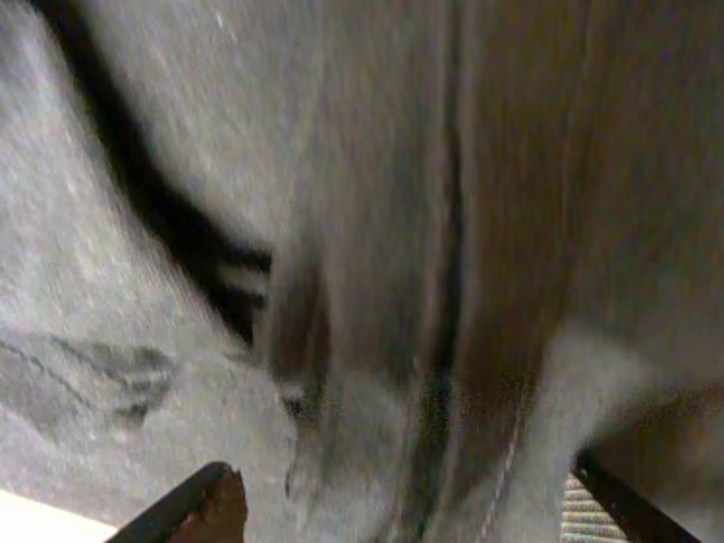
Work out how the tool tip must move in its own frame to touch the dark fabric at (x=611, y=155). Answer in metres.
Answer:
The arm brings its fingertips to the dark fabric at (x=611, y=155) by translating the gripper 0.03 meters right, 0.05 meters up and 0.01 meters forward.
